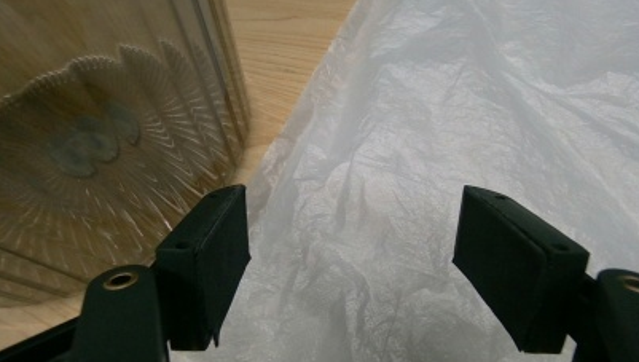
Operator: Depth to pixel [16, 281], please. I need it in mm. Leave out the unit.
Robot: 123
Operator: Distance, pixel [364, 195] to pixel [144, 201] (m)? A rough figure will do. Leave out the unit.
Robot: 0.09
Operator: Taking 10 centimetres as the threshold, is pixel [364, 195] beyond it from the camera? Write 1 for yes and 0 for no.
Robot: 1
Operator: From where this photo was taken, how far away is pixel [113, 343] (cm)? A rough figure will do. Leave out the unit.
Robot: 5
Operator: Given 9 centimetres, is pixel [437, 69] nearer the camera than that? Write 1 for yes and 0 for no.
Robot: 0
